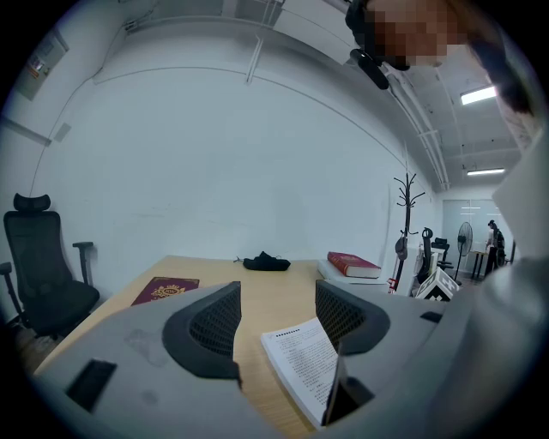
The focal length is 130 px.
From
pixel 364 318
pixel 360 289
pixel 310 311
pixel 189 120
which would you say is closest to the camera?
pixel 364 318

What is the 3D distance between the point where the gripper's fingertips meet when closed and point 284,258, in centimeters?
75.4

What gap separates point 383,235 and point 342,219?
777 millimetres

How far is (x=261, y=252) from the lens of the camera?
2.547 ft

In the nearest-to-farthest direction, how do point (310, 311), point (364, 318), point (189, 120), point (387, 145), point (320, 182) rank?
point (364, 318) < point (310, 311) < point (189, 120) < point (320, 182) < point (387, 145)

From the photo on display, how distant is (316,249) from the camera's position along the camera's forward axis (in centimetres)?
92.3

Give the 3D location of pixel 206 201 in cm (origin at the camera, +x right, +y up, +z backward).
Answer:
(-38.9, 9.4, -65.8)

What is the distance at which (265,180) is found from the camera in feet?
2.529

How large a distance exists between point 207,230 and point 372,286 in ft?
2.694

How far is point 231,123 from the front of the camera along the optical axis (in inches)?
26.67

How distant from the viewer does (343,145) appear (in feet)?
3.293

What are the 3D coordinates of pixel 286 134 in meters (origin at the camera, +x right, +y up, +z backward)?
(0.062, 0.590, -0.807)

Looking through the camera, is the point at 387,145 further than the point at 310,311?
Yes

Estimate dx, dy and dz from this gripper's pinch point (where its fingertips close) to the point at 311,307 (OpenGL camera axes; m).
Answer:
(0.103, -0.230, -0.251)

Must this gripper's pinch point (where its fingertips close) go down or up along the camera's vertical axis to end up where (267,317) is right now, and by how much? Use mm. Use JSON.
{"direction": "down", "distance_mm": 213}

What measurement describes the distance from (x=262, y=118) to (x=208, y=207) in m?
0.682

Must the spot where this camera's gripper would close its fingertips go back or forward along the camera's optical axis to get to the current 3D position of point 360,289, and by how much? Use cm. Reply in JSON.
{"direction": "back", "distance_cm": 4.5}

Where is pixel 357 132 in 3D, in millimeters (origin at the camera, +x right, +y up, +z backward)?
(839, 910, -1085)

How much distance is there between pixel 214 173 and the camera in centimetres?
66.6

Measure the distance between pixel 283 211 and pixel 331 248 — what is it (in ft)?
1.668

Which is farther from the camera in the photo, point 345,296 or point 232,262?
point 232,262

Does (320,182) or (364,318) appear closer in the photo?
(364,318)

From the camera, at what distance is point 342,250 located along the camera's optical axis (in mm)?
1025

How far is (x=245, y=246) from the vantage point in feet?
2.437

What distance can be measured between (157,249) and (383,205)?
2.038 metres

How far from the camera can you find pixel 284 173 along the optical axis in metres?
0.812

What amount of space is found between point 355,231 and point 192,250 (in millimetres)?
1263
